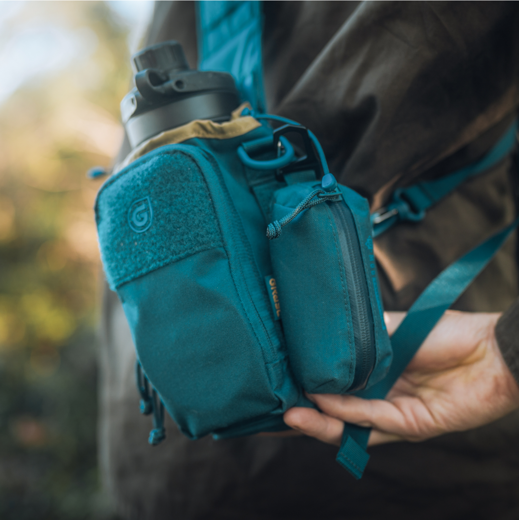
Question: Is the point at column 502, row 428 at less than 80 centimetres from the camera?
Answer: yes

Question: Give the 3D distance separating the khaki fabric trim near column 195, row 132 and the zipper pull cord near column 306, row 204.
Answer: 10.0 centimetres

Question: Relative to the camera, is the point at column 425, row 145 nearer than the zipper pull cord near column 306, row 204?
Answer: no

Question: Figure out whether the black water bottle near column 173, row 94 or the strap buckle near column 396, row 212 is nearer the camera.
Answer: the black water bottle

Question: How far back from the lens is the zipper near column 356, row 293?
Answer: 32.5 centimetres

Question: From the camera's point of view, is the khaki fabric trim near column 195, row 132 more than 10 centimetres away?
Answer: yes

